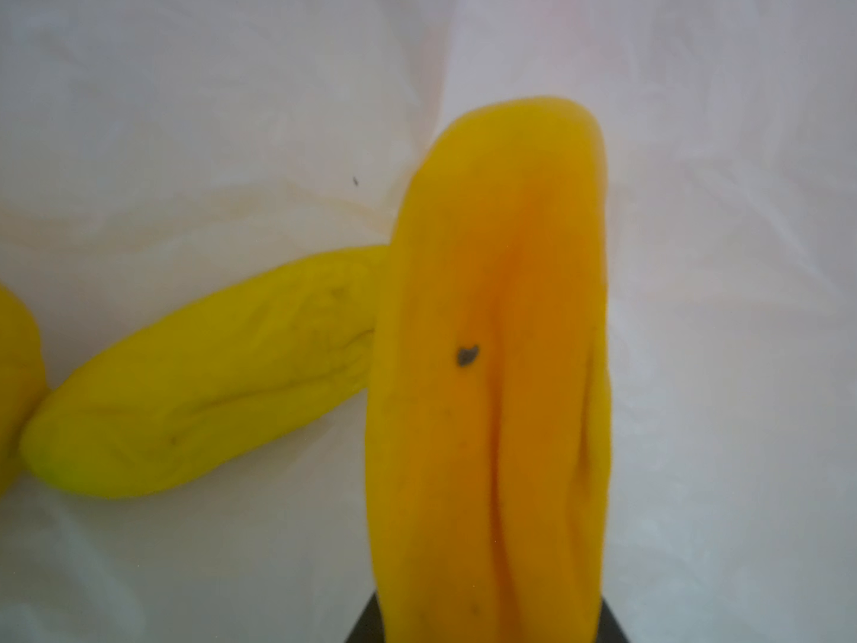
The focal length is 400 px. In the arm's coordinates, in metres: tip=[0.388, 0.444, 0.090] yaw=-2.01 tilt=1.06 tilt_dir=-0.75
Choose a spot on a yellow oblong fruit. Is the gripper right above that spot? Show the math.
Yellow oblong fruit: pixel (252, 360)
Going straight down, the gripper lands at: (487, 588)
Offset right in the picture ≈ -0.065 m
Offset up in the picture ≈ 0.061 m
Picture right, in the arm's axes = (cos(yaw), sin(yaw)) = (cos(-2.01), sin(-2.01)) = (-0.425, -0.905)
Picture up, in the arm's axes = (-sin(yaw), cos(yaw)) = (0.905, -0.425)
Move = offset right * picture right + offset up * picture up = -0.065 * (-0.425, -0.905) + 0.061 * (0.905, -0.425) = (0.083, 0.033) m
Goal = tip + move = (0.388, 0.444) + (0.083, 0.033) = (0.471, 0.477) m
Length of the move = sqrt(0.083^2 + 0.033^2) = 0.089 m
Lined up (within 0.02 m)? 0.089 >= 0.02, so no
